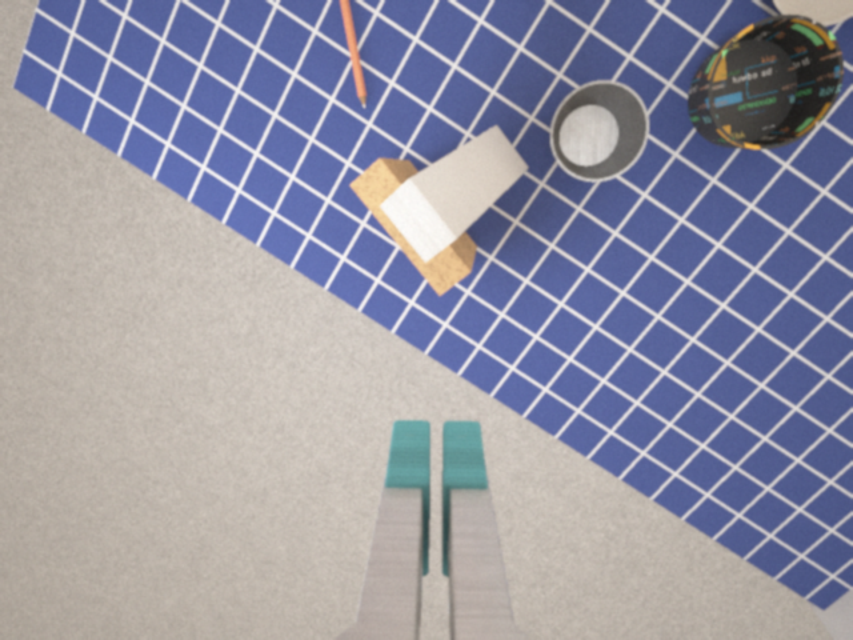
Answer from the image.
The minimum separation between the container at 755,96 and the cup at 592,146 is 0.052 meters.
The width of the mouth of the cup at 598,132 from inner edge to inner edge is 0.086 meters.
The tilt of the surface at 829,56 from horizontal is 88 deg.
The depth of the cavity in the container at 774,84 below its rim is 0.059 meters.
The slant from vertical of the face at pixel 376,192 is 90 deg.
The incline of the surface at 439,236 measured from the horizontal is 22 deg.
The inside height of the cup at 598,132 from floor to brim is 0.057 meters.
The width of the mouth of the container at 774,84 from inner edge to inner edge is 0.104 meters.
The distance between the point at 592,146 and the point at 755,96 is 0.160 meters.
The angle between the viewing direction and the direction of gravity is 18 deg.
